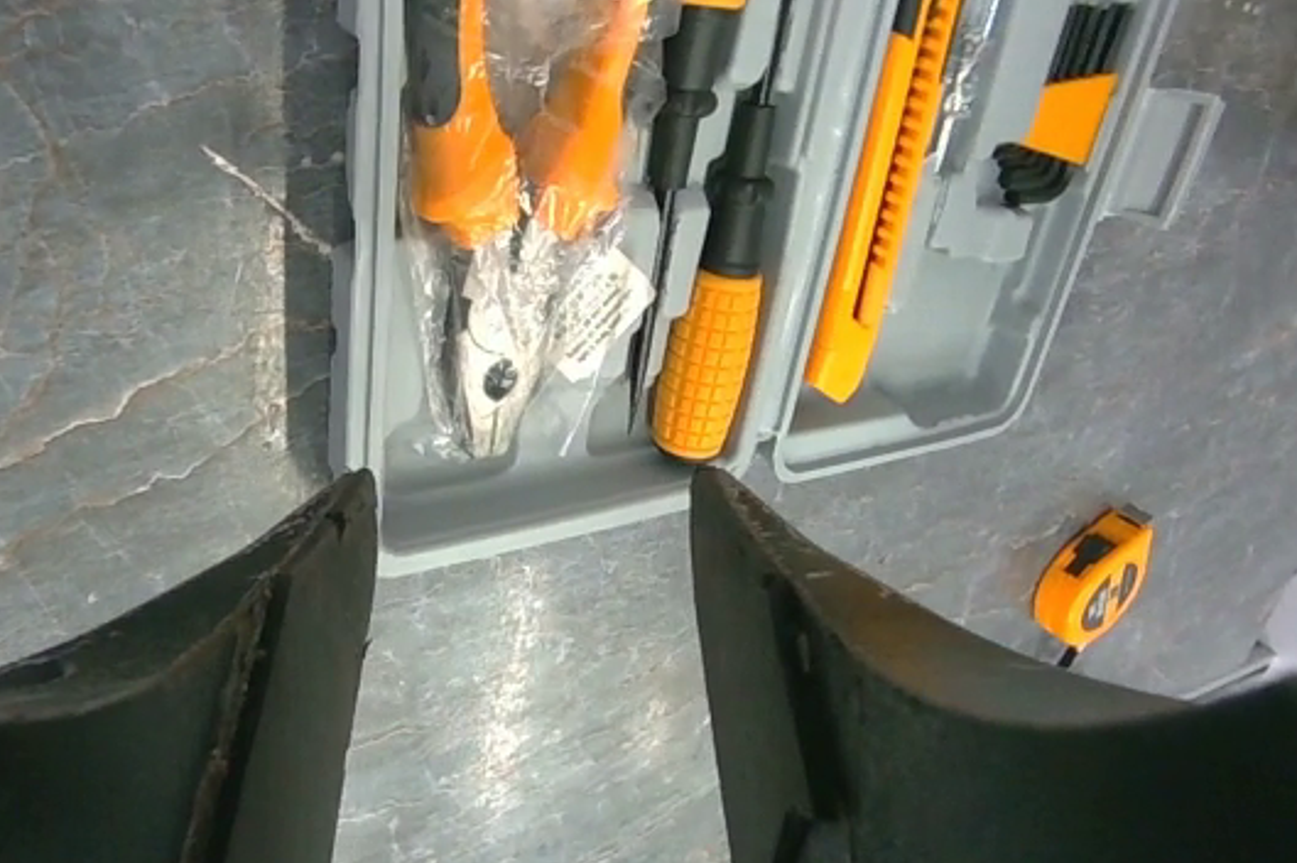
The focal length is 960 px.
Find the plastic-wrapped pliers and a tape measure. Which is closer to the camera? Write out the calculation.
Plastic-wrapped pliers: pixel (506, 221), depth ~ 20.0 cm
Tape measure: pixel (1094, 577), depth ~ 44.8 cm
Compare the depths: 20.0 < 44.8
Closer to the camera: plastic-wrapped pliers
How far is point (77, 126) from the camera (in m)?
0.175
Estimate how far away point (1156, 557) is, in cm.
52.8
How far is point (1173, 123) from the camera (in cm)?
29.1
